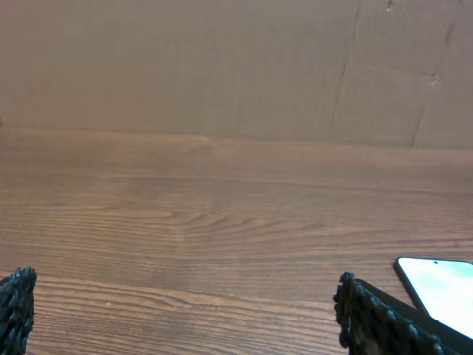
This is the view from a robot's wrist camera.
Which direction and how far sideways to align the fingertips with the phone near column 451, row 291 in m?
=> right: 0.240
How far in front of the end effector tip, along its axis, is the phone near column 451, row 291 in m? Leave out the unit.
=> 0.144
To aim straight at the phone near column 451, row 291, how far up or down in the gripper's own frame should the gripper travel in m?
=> down: 0.148
